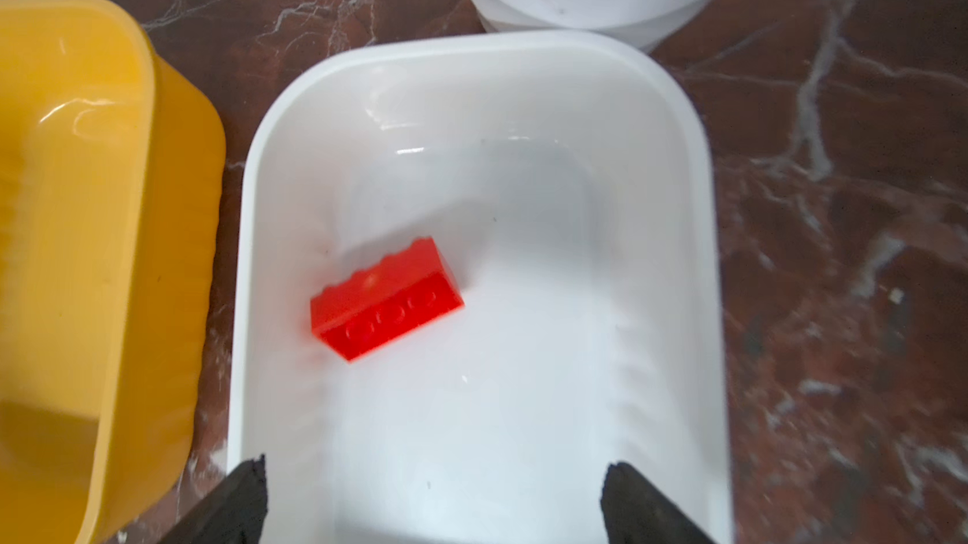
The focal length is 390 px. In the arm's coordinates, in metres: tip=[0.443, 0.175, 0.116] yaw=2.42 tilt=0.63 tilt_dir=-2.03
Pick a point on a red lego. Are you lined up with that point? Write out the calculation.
Red lego: at (399, 293)
Going straight down, the gripper lands at: (463, 396)
Gap right in the picture: about -0.023 m
Gap up in the picture: about 0.045 m
Picture right, in the arm's axes = (cos(yaw), sin(yaw)) = (cos(2.42), sin(2.42)) = (-0.751, 0.661)
Picture up, in the arm's axes = (-sin(yaw), cos(yaw)) = (-0.661, -0.751)
Move = gap right * picture right + gap up * picture up = -0.023 * (-0.751, 0.661) + 0.045 * (-0.661, -0.751) = (-0.012, -0.049) m
Goal = tip + move = (0.443, 0.175) + (-0.012, -0.049) = (0.431, 0.126) m
Distance to move = sqrt((-0.012)^2 + (-0.049)^2) = 0.050 m
Lined up (within 0.02 m)? 0.050 >= 0.02, so no
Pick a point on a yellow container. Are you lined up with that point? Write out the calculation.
Yellow container: at (56, 142)
Going straight down, the gripper lands at: (463, 396)
Gap right in the picture: about -0.252 m
Gap up in the picture: about 0.139 m
Picture right, in the arm's axes = (cos(yaw), sin(yaw)) = (cos(2.42), sin(2.42)) = (-0.751, 0.661)
Picture up, in the arm's axes = (-sin(yaw), cos(yaw)) = (-0.661, -0.751)
Move = gap right * picture right + gap up * picture up = -0.252 * (-0.751, 0.661) + 0.139 * (-0.661, -0.751) = (0.097, -0.271) m
Goal = tip + move = (0.443, 0.175) + (0.097, -0.271) = (0.540, -0.096) m
Distance to move = sqrt(0.097^2 + (-0.271)^2) = 0.288 m
Lined up (within 0.02 m)? 0.288 >= 0.02, so no
